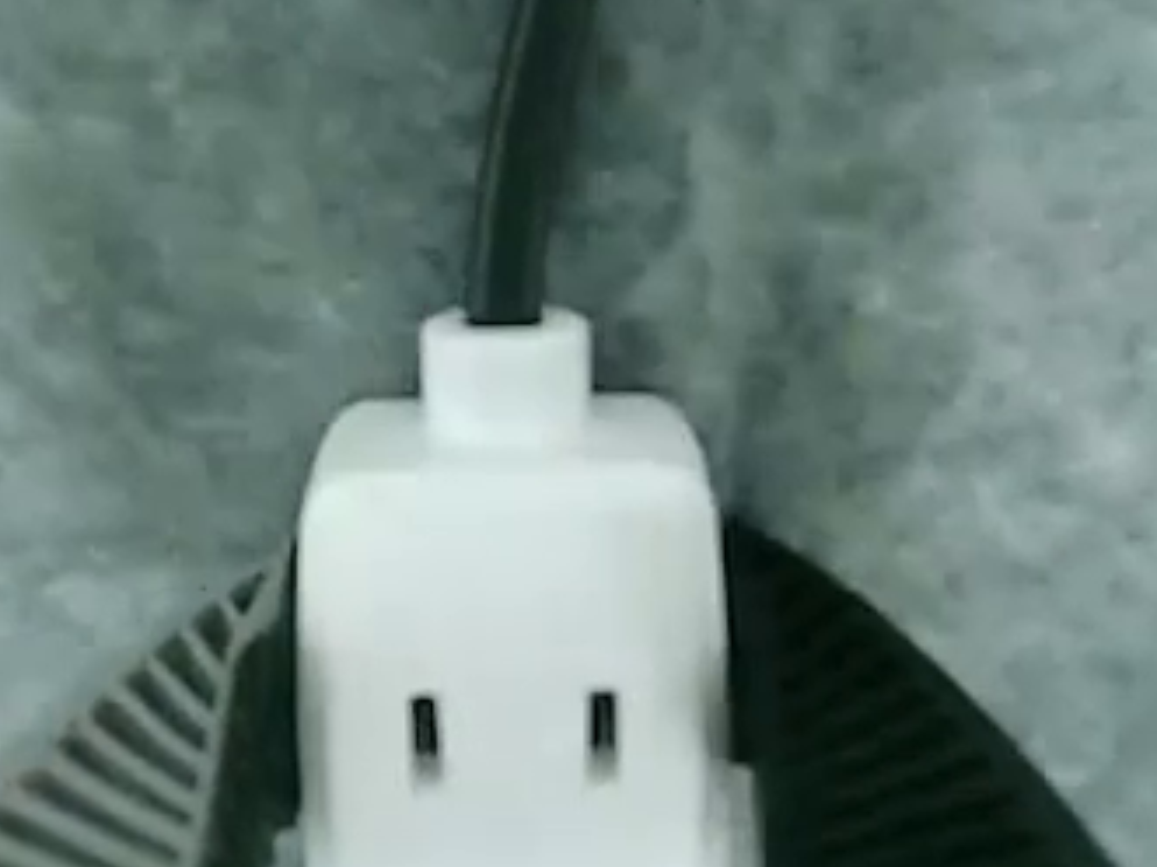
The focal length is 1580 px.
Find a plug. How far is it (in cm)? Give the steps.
Location: (508, 606)
Endpoints: (304, 709), (723, 700)
Size in pixels = sqrt((723 - 304)^2 + (709 - 700)^2) = 419 px
Real size ≈ 2.7 cm
Distance = focal length * real size / size in pixels = 1580 * 2.7 / 419 = 10.2 cm
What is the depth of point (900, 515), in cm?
12.1
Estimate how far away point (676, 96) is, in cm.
10.6
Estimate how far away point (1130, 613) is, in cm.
12.5
